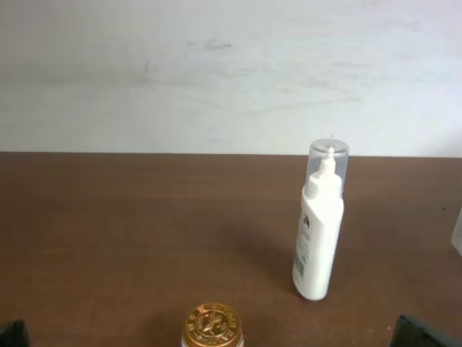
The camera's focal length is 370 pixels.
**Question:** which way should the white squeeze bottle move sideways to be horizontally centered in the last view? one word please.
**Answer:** Left.

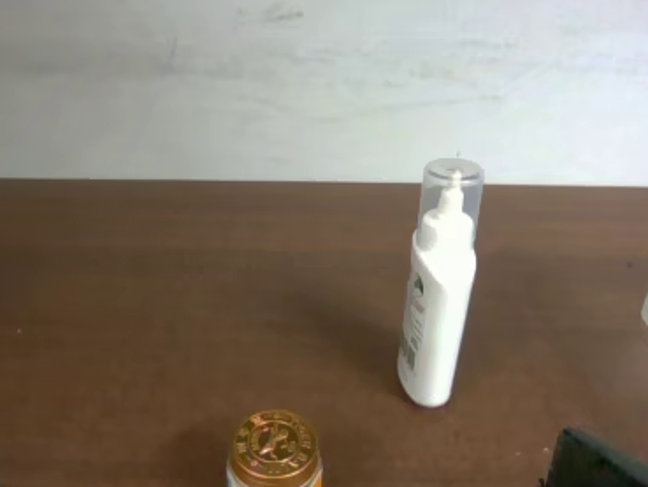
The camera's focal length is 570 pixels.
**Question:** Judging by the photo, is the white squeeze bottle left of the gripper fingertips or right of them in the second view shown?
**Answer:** Right.

